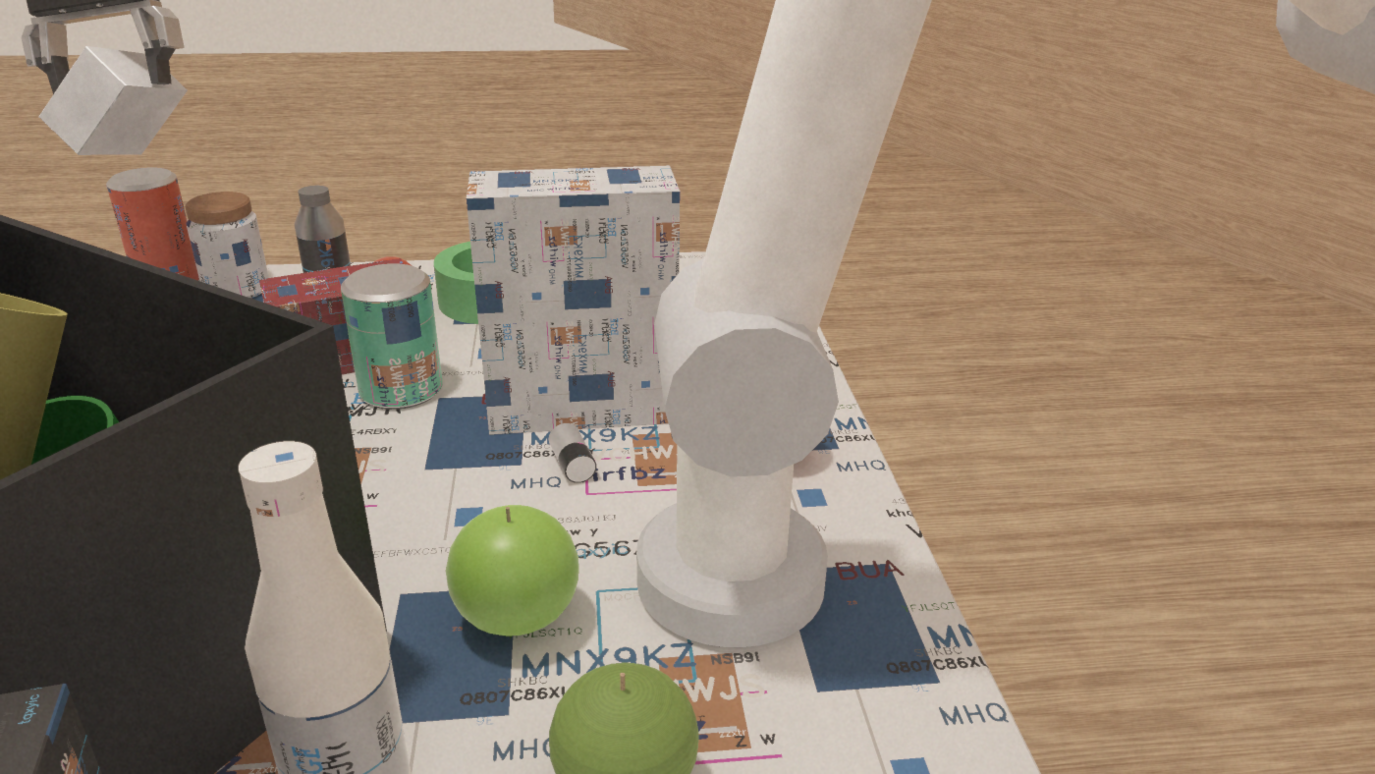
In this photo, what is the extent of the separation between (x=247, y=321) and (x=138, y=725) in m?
0.219

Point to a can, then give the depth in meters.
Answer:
(152,219), 1.057 meters

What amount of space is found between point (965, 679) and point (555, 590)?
259mm

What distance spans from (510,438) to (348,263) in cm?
36.2

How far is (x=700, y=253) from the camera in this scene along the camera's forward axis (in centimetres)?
122.0

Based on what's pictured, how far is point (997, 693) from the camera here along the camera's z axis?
2.049 feet

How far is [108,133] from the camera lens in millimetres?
832

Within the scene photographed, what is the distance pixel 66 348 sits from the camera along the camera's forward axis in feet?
2.334

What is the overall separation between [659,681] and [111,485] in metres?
0.279

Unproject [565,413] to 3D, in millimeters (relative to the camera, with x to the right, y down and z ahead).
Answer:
(-103, 22, 868)

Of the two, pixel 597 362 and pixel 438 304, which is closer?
pixel 597 362

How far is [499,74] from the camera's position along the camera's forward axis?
179.26 inches

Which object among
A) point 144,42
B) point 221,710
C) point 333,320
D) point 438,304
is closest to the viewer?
point 221,710

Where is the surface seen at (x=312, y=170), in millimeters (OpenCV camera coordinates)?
(-1226, -709, 3364)

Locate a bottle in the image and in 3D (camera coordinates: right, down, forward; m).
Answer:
(320,231), at (-0.378, -0.160, 1.059)

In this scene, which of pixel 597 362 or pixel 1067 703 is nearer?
pixel 597 362

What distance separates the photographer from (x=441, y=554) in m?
0.732

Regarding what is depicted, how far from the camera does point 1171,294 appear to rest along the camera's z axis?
2604mm

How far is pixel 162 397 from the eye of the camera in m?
0.671
